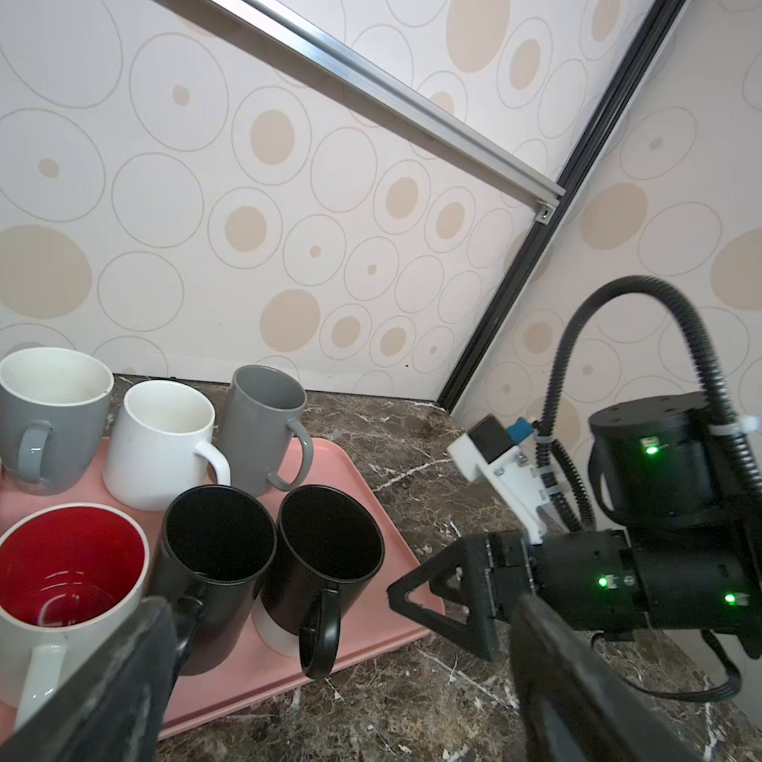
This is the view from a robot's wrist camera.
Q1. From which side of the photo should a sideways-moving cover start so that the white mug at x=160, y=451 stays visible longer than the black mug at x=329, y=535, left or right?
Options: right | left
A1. right

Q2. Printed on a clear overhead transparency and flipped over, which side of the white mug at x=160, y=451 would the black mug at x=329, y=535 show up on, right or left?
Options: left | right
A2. left

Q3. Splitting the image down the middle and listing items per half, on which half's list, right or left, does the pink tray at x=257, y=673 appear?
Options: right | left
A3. left

